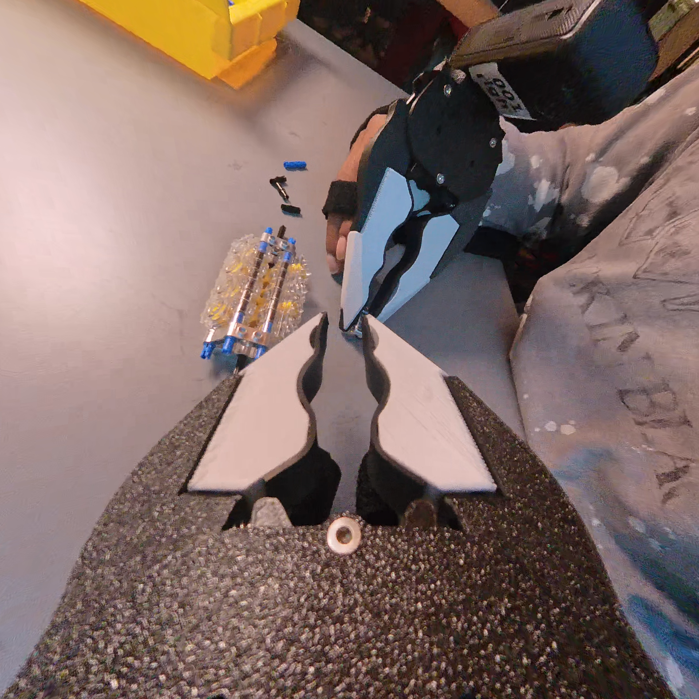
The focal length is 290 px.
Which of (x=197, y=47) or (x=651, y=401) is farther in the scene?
(x=197, y=47)

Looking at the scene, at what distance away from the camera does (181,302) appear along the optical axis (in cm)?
17.0

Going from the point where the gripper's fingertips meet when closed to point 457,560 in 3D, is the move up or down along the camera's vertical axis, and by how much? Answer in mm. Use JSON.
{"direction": "down", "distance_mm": 50}

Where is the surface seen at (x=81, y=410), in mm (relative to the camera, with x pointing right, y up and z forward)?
(-117, -27, 128)

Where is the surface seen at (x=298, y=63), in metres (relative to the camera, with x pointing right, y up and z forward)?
(-0.066, 0.371, 0.381)

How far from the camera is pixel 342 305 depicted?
199mm

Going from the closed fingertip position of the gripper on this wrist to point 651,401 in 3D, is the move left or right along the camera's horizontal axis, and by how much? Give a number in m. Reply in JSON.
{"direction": "right", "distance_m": 0.206}

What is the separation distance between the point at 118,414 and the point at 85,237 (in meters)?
0.105

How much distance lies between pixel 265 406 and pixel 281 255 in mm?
132

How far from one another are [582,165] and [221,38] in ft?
1.168

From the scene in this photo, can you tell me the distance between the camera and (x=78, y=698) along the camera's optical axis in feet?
0.119

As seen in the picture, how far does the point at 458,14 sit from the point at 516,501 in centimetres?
65.9

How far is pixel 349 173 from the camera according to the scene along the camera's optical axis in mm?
203

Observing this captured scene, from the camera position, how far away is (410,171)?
0.586 ft

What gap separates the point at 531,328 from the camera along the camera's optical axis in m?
0.278

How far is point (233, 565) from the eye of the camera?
0.048m

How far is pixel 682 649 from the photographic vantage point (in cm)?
17.8

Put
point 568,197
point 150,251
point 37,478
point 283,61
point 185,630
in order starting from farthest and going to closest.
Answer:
point 283,61, point 568,197, point 150,251, point 37,478, point 185,630

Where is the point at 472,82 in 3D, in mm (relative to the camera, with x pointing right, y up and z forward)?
(70, 153, 168)

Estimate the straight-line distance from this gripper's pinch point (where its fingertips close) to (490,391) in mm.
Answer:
164

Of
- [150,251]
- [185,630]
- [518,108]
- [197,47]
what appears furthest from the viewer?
[197,47]

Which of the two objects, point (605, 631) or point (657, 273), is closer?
point (605, 631)

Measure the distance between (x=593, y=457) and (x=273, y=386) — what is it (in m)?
0.247

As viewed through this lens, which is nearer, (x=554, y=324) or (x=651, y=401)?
(x=651, y=401)

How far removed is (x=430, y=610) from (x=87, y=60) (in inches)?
14.86

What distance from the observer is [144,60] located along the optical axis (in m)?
0.250

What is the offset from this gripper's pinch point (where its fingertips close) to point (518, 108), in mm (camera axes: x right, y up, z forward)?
(90, 113, 2)
